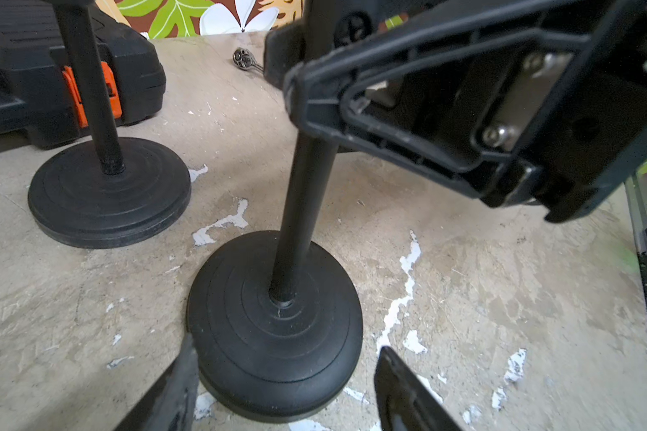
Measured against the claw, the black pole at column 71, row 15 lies left.
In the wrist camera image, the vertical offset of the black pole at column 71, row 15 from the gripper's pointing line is 10.4 cm up.
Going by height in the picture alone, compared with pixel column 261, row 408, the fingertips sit higher.
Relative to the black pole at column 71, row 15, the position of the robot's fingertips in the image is lower.
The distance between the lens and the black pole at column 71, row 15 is 14.8 cm.
